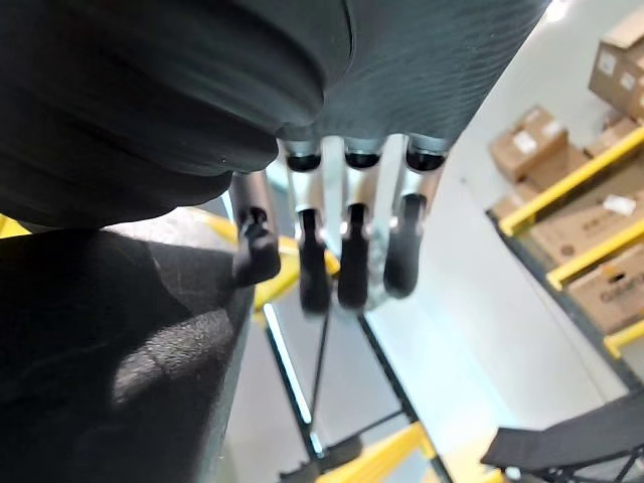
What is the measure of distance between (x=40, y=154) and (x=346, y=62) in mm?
58

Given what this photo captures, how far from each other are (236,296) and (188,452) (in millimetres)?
42

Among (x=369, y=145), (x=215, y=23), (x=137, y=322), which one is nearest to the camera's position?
(x=215, y=23)

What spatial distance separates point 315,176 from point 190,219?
0.049 m

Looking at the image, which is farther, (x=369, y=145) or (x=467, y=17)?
(x=369, y=145)

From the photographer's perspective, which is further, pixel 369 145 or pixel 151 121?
pixel 369 145

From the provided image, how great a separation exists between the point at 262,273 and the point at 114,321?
0.051 m

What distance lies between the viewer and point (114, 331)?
6.0 cm

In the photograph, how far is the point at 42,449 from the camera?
0.049 m

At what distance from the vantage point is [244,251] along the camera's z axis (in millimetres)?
105

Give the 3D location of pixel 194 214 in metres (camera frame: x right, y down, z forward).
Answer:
(-0.044, -0.015, 0.110)

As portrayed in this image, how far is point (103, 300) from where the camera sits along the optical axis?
0.063 metres

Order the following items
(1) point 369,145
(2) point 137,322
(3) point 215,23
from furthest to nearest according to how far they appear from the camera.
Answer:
(1) point 369,145 > (2) point 137,322 > (3) point 215,23

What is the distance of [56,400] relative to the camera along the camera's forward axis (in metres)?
0.054

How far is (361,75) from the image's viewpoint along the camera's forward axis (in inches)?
2.69

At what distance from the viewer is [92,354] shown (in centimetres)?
5.5

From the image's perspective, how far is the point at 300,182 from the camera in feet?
0.387

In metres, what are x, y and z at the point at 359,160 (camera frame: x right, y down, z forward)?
(0.017, -0.036, 0.115)

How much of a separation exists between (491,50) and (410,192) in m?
0.062

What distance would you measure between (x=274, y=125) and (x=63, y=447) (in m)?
0.071

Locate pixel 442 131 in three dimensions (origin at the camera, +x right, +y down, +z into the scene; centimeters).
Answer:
(3.8, -3.7, 9.1)

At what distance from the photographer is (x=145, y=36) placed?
4.0 cm
